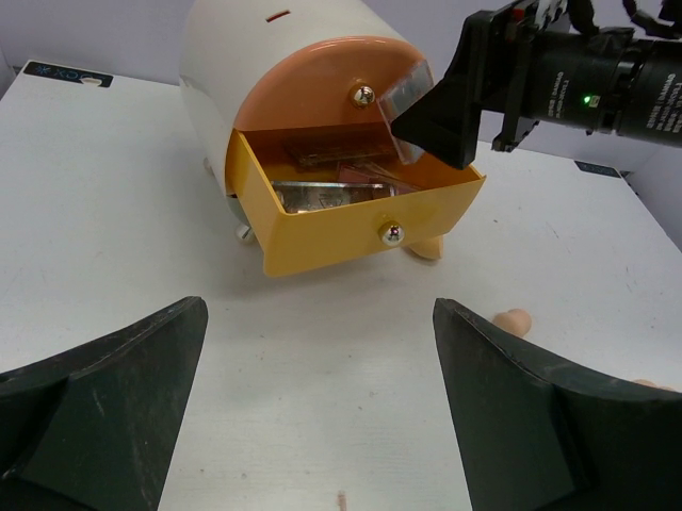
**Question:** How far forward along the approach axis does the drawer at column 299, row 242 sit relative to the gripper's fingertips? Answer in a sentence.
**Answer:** The approach depth from the fingertips to the drawer at column 299, row 242 is about 5.7in.

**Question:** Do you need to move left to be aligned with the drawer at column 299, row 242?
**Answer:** Yes

